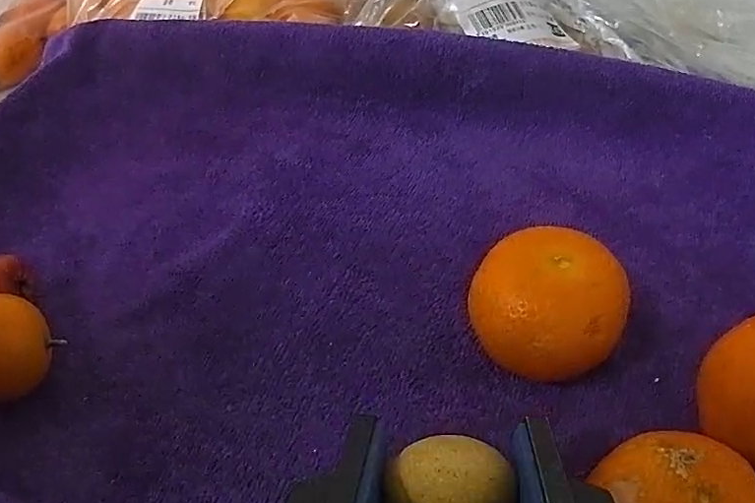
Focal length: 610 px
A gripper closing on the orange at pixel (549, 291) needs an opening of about 38mm.
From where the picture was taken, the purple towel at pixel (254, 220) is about 193mm away.
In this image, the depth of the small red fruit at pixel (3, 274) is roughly 150mm.
